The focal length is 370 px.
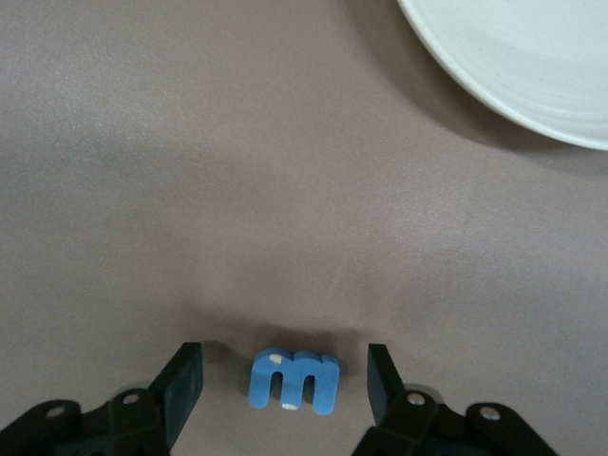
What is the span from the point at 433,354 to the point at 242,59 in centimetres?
14.9

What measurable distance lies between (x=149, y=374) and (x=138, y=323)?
0.02 meters

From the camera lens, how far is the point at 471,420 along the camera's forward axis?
0.10 m

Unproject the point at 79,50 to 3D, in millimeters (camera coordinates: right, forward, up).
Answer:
(-90, 144, 72)

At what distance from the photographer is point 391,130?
15.3cm

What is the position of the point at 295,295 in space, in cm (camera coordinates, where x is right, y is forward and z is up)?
(-0.5, 15.7, -2.7)

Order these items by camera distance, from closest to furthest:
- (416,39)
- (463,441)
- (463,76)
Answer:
(463,441) < (463,76) < (416,39)

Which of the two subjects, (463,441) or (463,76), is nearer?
(463,441)

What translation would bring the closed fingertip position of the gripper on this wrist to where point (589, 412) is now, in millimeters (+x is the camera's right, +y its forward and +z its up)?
(140, 3, -21)

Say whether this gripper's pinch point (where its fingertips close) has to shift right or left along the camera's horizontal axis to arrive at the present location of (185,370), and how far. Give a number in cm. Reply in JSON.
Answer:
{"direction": "left", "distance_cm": 3.4}

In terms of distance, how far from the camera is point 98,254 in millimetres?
151

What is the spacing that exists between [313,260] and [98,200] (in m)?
0.09

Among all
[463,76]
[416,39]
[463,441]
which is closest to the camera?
[463,441]

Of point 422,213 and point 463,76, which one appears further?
point 422,213

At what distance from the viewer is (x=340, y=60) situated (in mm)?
149

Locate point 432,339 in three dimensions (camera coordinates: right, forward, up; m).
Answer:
(0.055, 0.161, -0.047)

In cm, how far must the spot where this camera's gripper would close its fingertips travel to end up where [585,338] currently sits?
13.7

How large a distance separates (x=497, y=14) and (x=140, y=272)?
0.588 ft

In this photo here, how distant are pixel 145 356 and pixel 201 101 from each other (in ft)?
0.36

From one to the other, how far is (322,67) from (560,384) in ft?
0.57

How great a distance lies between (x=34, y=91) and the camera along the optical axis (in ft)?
0.47

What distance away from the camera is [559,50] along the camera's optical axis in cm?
14.8

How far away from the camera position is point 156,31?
0.14 metres

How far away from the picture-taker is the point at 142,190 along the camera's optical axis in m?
0.15

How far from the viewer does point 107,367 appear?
155 mm

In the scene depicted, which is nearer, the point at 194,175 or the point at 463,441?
the point at 463,441

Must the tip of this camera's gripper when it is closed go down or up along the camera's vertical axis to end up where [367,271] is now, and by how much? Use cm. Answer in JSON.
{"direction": "up", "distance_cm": 4.6}
